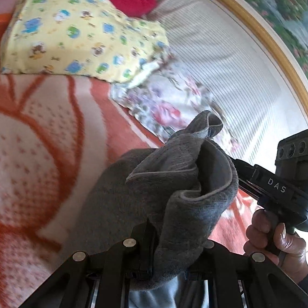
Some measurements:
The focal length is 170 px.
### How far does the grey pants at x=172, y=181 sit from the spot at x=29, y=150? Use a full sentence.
The vector from the spot at x=29, y=150 to the grey pants at x=172, y=181 has a length of 0.206 meters.

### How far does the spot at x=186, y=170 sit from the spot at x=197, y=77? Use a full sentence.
The vector from the spot at x=197, y=77 to the spot at x=186, y=170 has a length of 0.567 meters.

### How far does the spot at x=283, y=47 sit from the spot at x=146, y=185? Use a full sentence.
The vector from the spot at x=146, y=185 to the spot at x=283, y=47 has a length of 1.030 meters.

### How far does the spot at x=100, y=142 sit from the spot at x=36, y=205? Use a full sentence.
The vector from the spot at x=36, y=205 to the spot at x=100, y=142 has a length of 0.166 meters.

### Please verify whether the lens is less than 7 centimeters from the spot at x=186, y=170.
No

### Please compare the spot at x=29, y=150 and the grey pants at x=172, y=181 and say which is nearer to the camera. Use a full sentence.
Between the spot at x=29, y=150 and the grey pants at x=172, y=181, the one closer to the camera is the grey pants at x=172, y=181.

